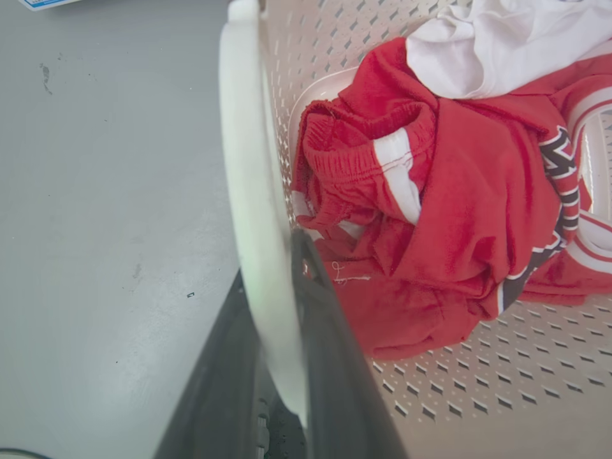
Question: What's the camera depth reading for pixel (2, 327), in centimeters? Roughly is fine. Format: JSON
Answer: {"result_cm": 23}

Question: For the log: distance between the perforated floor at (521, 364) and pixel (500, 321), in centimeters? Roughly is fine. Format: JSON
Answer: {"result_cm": 4}

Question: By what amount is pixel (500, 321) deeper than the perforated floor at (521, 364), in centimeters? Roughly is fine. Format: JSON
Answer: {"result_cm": 4}

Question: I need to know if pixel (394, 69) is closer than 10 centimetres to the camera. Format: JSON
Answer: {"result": false}

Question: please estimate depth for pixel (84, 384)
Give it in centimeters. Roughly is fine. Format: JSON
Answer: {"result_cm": 24}

